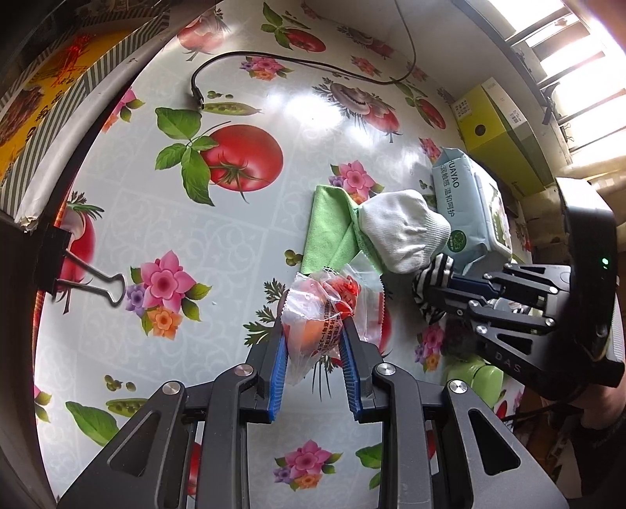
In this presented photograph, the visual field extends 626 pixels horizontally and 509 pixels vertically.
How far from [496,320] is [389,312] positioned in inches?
3.80

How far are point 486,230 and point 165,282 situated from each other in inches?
11.12

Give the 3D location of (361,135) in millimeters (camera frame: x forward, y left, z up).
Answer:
(231, -54, 137)

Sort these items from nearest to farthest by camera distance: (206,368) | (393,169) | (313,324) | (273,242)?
(313,324) → (206,368) → (273,242) → (393,169)

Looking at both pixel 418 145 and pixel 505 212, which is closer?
pixel 418 145

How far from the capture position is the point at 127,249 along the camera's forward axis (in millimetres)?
131

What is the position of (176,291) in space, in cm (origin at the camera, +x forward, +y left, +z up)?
(14.1, 9.0, -1.9)

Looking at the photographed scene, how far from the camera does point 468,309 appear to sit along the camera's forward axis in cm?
14.3

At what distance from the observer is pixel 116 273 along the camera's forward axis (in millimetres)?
125

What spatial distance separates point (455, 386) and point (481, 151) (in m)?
0.454

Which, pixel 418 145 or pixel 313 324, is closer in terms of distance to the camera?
pixel 313 324

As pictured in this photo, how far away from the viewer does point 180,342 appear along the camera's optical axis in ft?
0.448

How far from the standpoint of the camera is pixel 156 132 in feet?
0.484

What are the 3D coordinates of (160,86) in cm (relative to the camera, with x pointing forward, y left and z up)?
(14.6, 14.2, 16.6)

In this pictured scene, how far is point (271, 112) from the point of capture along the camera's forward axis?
19.3 centimetres

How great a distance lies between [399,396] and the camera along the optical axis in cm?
6.4

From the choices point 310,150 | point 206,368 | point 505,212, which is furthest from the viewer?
point 505,212

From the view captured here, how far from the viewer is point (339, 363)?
177 mm

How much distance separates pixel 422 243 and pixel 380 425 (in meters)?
0.170

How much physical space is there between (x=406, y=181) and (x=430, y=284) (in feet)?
0.414

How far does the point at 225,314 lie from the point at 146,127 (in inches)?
6.72

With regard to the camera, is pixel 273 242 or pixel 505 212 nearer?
pixel 273 242

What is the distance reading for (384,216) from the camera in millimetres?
178
